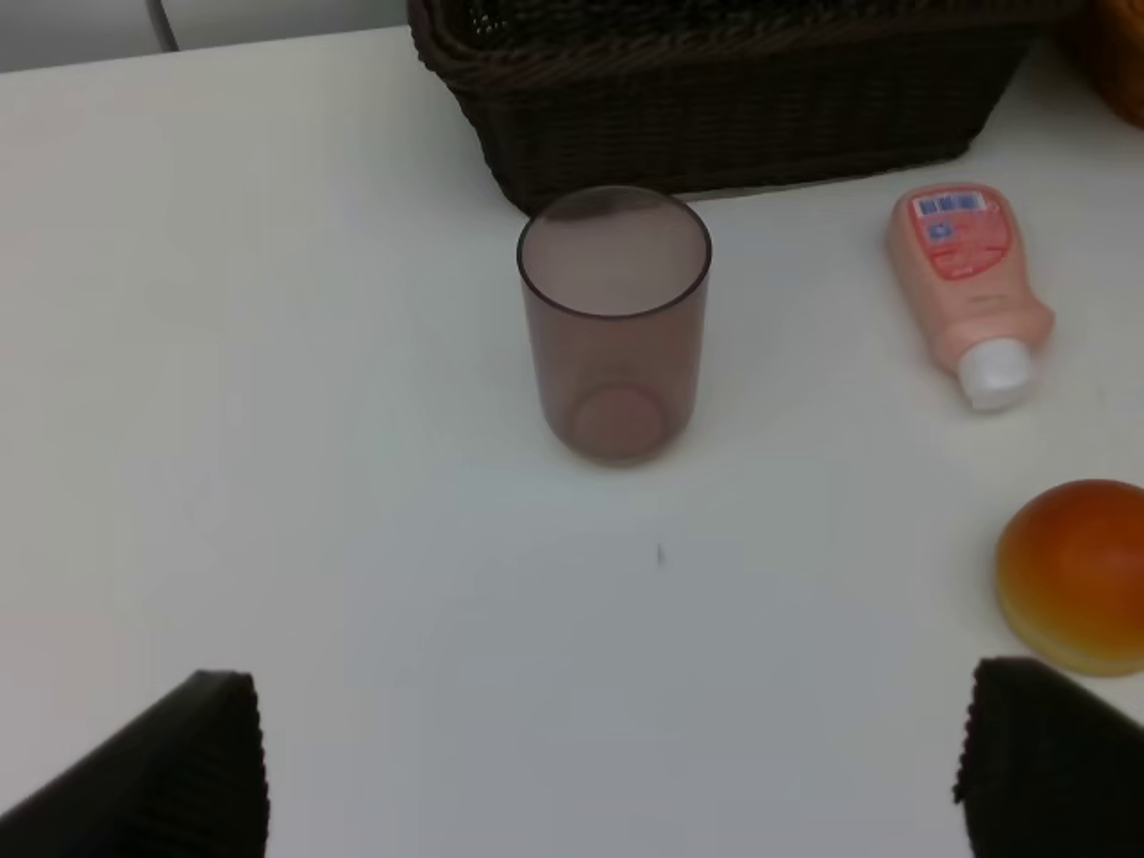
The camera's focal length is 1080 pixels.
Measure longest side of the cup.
4.2 in
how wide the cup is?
2.4 in
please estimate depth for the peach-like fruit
13.8 in
